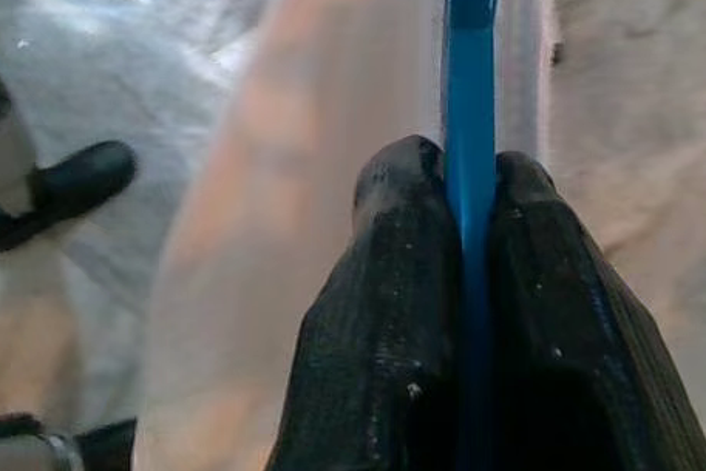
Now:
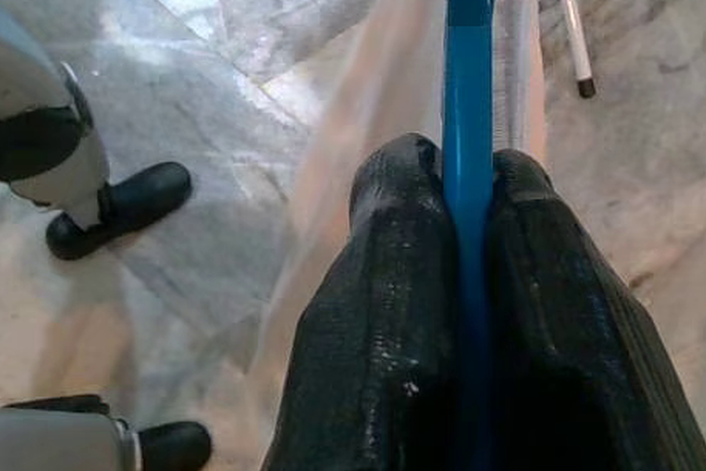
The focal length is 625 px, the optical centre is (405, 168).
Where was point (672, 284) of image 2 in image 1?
[641, 255]
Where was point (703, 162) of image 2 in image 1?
[670, 130]
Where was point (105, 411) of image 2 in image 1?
[37, 431]
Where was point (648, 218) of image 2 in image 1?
[616, 188]
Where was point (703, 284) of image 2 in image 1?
[671, 254]
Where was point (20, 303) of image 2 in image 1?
out of view
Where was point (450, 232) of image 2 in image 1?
on the gripper
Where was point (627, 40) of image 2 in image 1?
[594, 4]
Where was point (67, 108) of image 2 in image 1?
out of view
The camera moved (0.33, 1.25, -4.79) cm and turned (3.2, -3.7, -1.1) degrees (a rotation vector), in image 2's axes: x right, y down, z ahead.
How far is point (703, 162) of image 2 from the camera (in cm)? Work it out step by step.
Same point in image 1: (670, 130)
Lens distortion: small
Corrected for the turn = (670, 130) rotated by (-3.2, 3.7, 1.1) degrees = (719, 170)
Disparity in x = 719 - 703 = 16 px
Pixels from centre = 719 - 405 = 314 px
Depth = (focal length × move right - pixels from centre × move ahead) / disparity = (625 × 0.33 - 314 × (-4.79)) / 16 = (206.25 - (-1504.06)) / 16 = 1710.31 / 16 = 106.9 cm
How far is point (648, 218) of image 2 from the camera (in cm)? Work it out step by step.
Same point in image 1: (616, 188)
Lens distortion: small
Corrected for the turn = (616, 188) rotated by (-3.2, 3.7, 1.1) degrees = (662, 229)
Disparity in x = 662 - 648 = 14 px
Pixels from centre = 662 - 405 = 257 px
Depth = (focal length × move right - pixels from centre × move ahead) / disparity = (625 × 0.33 - 257 × (-4.79)) / 14 = (206.25 - (-1231.03)) / 14 = 1437.28 / 14 = 102.7 cm
